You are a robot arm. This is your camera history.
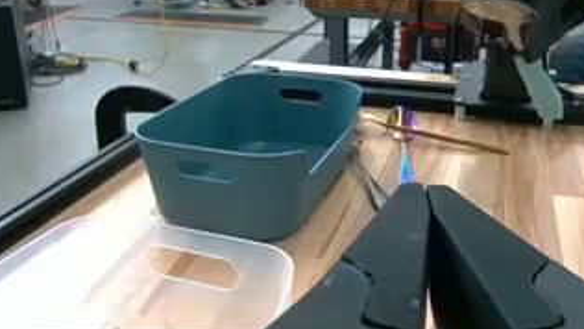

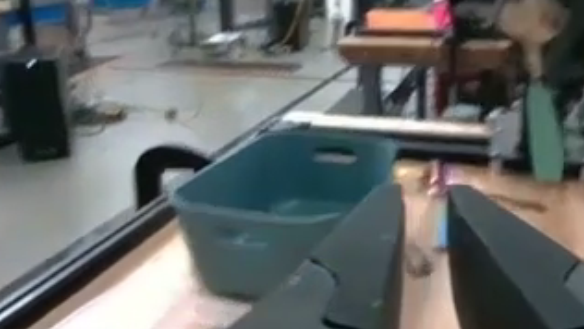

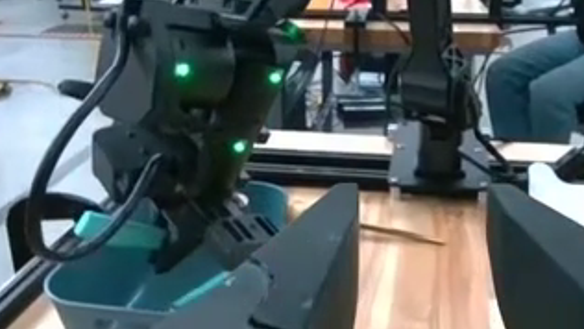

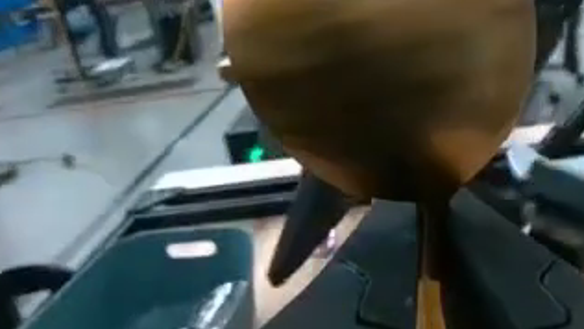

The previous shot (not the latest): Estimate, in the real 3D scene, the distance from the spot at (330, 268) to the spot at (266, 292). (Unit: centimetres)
About 0.9cm
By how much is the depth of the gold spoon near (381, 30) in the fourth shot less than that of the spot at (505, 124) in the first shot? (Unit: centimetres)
62.4cm
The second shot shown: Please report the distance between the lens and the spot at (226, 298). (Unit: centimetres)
About 49.9cm
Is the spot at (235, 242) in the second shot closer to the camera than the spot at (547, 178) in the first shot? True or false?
True
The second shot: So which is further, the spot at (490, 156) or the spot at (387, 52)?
The spot at (387, 52)
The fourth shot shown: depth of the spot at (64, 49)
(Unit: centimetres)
About 579.8cm
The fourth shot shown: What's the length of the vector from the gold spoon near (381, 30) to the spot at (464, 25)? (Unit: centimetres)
About 1.2cm
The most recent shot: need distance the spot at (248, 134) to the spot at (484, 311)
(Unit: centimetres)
About 228.6cm
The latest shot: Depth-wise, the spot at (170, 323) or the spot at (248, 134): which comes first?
The spot at (170, 323)
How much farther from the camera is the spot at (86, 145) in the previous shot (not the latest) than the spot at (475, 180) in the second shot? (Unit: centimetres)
251.2cm
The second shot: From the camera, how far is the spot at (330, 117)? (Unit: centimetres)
About 93.9cm
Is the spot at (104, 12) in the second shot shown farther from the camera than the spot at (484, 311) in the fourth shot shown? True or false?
True
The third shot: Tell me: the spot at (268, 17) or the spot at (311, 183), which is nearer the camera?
The spot at (268, 17)
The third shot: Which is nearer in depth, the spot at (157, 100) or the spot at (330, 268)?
The spot at (330, 268)
